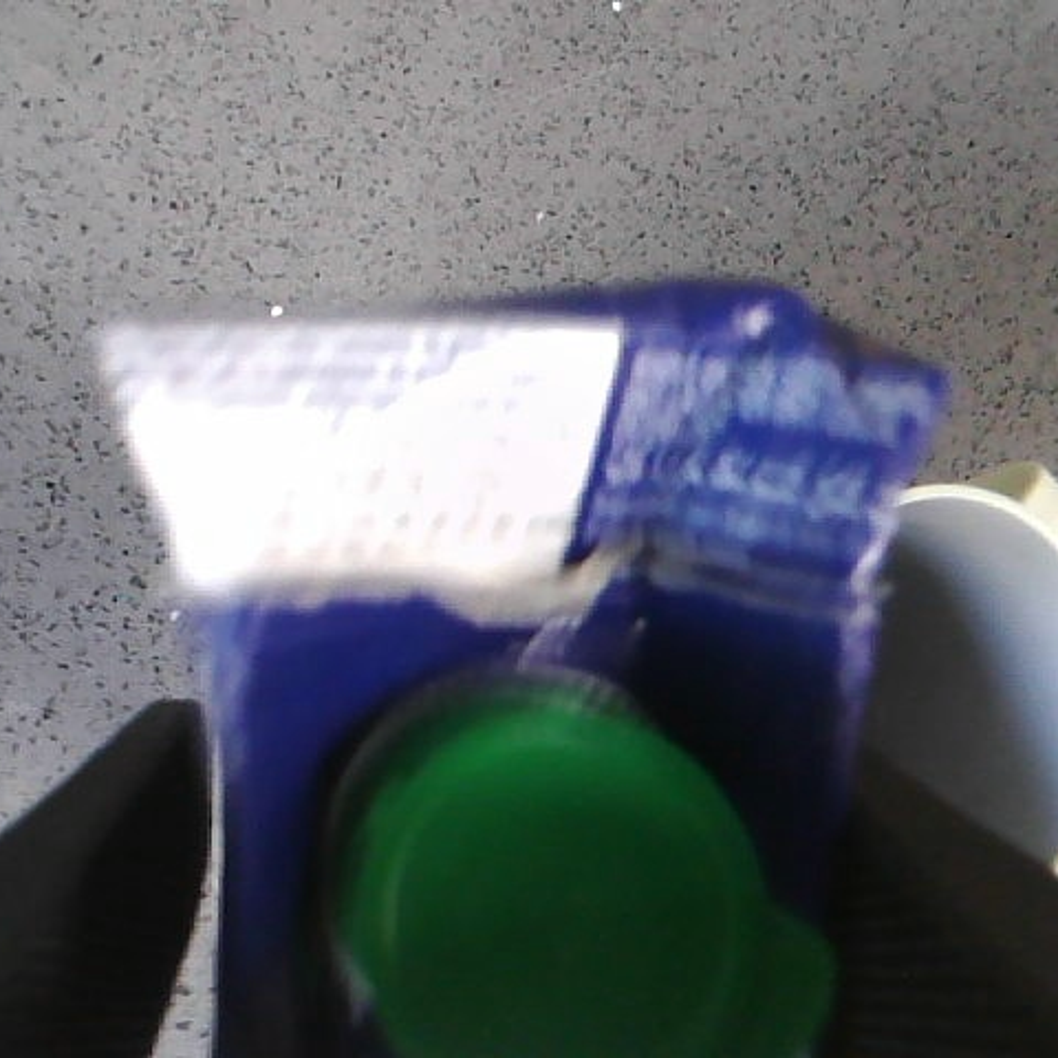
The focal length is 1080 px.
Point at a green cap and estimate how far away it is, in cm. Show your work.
Location: (549, 893)
Edge pixels: (331, 866), (757, 866)
Size in the image = 757 − 331 = 426 px
True size ≈ 3.4 cm
Distance from the camera = focal length × true size / size in the image = 1080 × 3.4 / 426 = 8.6 cm
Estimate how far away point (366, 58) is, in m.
0.318
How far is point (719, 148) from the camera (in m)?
0.343
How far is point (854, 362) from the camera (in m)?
0.102
